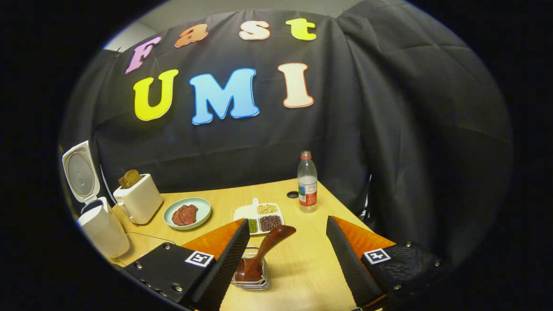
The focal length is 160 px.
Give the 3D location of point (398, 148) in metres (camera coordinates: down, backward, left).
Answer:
(-0.038, -0.524, -0.547)

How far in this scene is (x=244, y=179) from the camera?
0.80 metres

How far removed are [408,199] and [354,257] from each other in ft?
2.27

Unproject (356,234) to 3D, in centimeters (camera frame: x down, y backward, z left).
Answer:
(6.9, -9.1, -6.0)

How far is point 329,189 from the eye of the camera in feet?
2.67

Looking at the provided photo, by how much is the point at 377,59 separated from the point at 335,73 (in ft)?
0.92

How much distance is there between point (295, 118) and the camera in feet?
2.53

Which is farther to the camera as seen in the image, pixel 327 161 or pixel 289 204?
pixel 327 161

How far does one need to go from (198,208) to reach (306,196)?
0.42 m

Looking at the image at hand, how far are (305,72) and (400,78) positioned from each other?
512 millimetres

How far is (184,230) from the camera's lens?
389 millimetres

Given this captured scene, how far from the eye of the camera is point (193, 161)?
0.74 metres

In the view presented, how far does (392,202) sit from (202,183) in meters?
0.98

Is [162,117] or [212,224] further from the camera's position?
[162,117]

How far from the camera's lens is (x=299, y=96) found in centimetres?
75.0

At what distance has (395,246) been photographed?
0.06m

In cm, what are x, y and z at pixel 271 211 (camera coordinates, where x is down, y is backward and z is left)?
(21.3, -47.7, 2.0)

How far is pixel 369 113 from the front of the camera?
0.64 meters

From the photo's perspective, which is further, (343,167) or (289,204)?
(343,167)

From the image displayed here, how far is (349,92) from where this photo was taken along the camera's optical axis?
2.313 feet

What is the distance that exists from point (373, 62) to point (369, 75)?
109mm
